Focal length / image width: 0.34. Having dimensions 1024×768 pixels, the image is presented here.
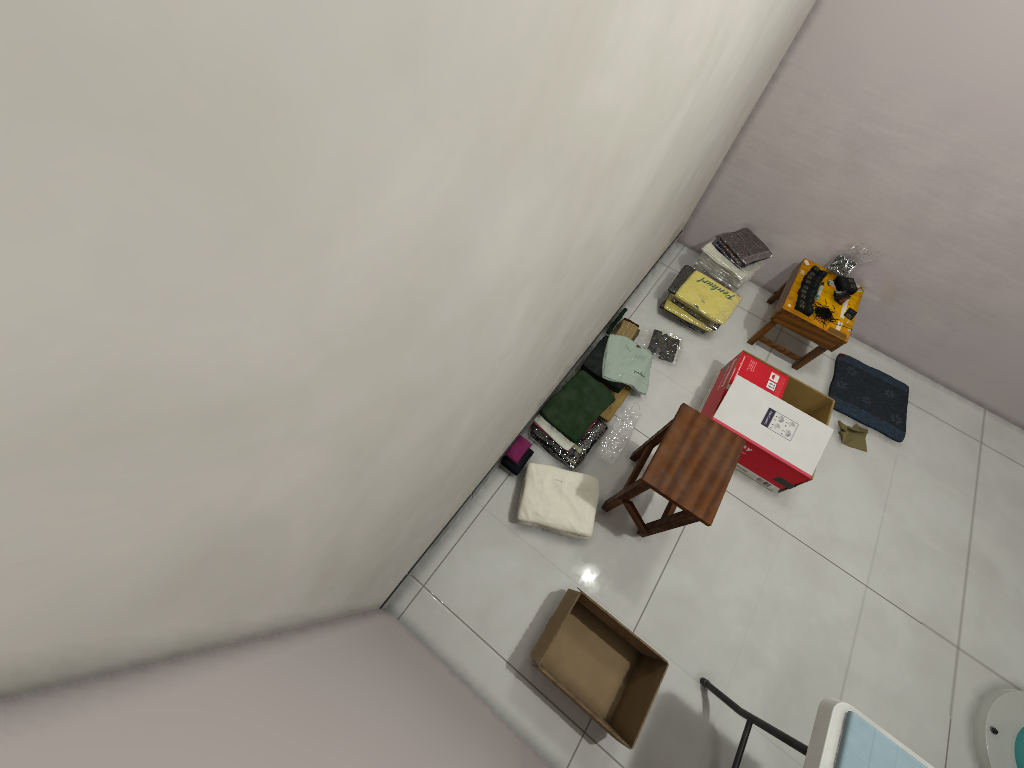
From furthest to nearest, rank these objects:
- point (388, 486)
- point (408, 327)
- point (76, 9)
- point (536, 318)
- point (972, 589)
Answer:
point (972, 589)
point (536, 318)
point (388, 486)
point (408, 327)
point (76, 9)

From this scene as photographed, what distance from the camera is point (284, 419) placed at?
0.38m

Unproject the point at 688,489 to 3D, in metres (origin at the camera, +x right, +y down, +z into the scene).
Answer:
(0.605, 0.362, 1.314)

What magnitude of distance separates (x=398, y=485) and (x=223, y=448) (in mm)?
483

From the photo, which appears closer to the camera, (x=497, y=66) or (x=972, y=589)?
(x=497, y=66)

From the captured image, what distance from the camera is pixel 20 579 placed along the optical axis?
0.25m

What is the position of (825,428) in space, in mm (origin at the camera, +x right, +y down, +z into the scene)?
(1435, 204, 1755)

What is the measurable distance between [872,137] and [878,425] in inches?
57.62

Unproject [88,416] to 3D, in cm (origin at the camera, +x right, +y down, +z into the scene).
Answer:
(-25.3, 1.9, 22.9)

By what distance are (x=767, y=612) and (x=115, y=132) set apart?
2.26 metres

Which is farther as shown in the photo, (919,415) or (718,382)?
(919,415)

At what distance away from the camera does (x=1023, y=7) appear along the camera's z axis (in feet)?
4.41

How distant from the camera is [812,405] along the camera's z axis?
199.6 cm

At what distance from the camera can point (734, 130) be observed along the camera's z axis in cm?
187.9

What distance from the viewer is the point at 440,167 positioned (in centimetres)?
35.1

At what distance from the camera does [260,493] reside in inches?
16.32

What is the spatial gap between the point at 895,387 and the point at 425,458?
2.83 meters

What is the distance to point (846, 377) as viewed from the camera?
225.8 cm

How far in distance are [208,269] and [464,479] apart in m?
1.20

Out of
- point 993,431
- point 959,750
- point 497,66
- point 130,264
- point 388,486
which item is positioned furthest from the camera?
point 993,431

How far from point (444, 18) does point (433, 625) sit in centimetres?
178.4

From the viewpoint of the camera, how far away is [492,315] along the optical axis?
669 millimetres

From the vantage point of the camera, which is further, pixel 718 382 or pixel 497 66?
pixel 718 382
